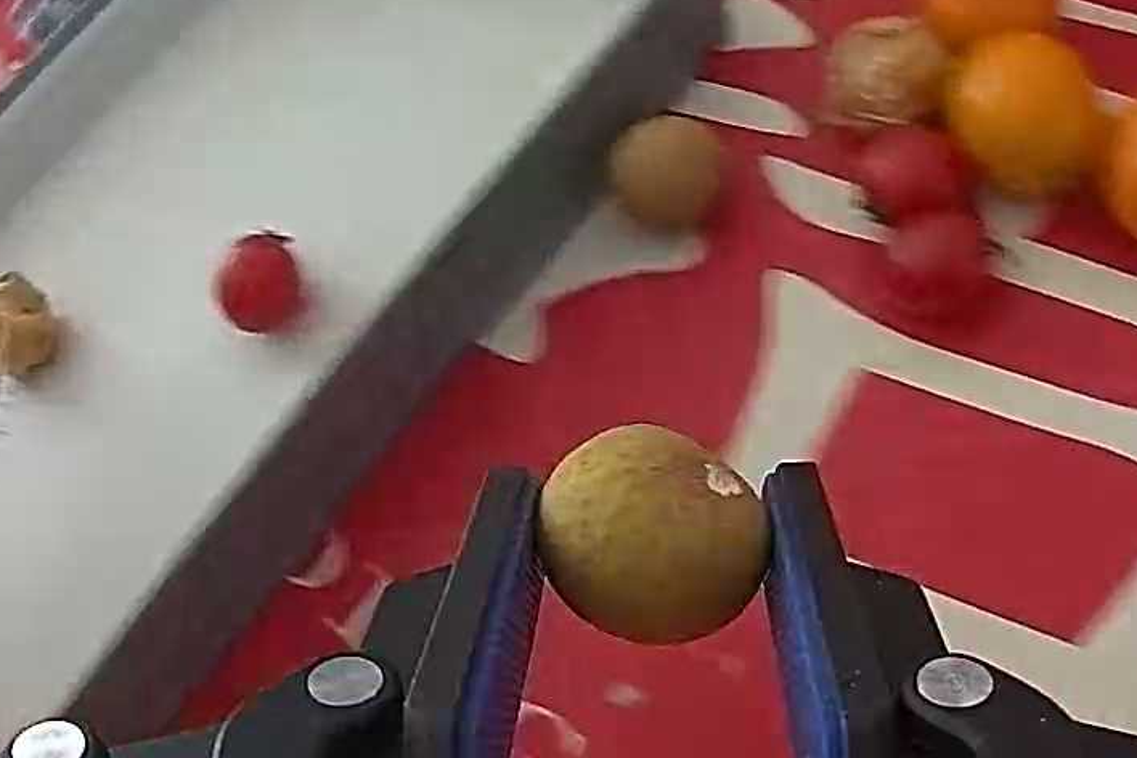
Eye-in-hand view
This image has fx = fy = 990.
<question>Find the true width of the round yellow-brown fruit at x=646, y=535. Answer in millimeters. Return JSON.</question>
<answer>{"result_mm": 26}</answer>
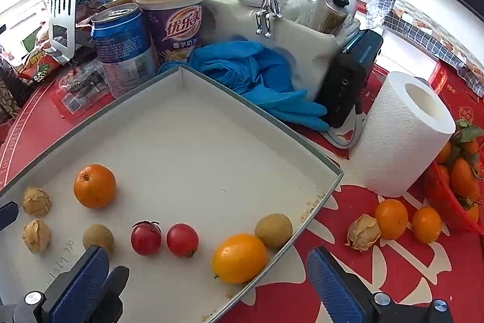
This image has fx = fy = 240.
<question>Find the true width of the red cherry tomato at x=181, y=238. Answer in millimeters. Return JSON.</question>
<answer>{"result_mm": 23}</answer>
